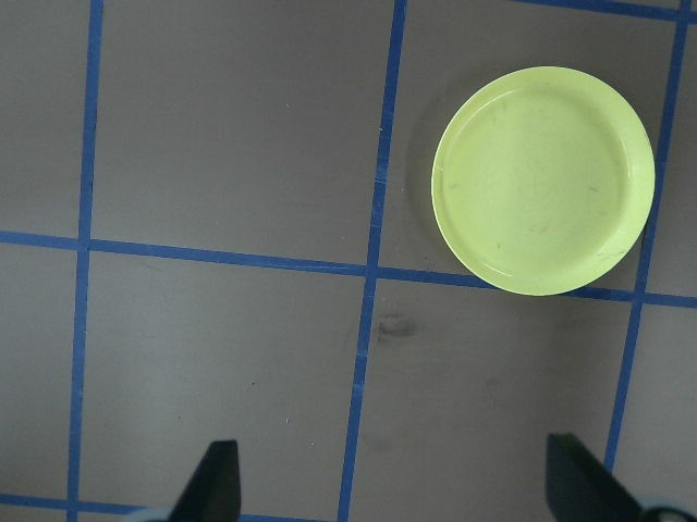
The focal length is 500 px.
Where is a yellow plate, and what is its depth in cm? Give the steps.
Location: (545, 179)
Opposite edges: (542, 66), (542, 295)
Size in the image = 295 - 66 = 229 px
True size ≈ 18.7 cm
Depth = focal length * true size / size in the image = 500 * 18.7 / 229 = 40.8 cm
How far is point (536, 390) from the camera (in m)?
0.45
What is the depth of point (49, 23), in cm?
40.2
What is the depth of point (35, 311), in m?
0.43
